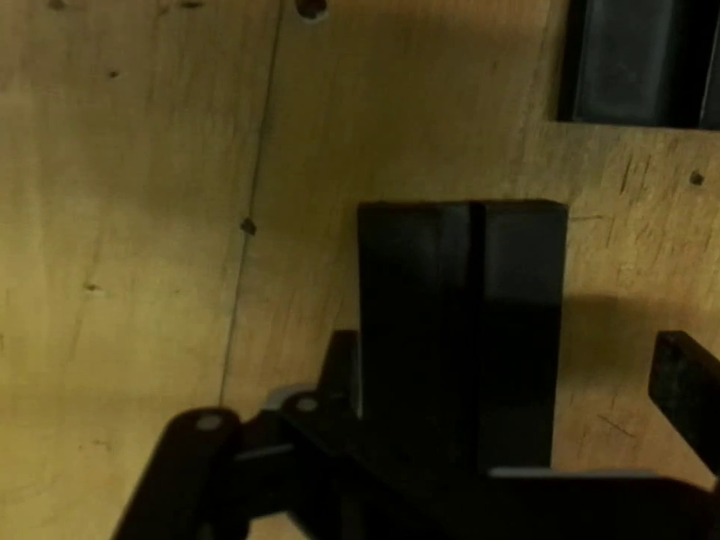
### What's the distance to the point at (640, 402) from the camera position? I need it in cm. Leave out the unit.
19.0

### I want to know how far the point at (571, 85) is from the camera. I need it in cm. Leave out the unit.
15.7

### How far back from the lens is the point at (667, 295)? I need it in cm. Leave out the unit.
18.0

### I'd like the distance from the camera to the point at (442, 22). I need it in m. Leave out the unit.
0.161

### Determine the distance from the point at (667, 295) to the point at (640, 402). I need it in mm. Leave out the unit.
40

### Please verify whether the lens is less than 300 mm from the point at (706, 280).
Yes.

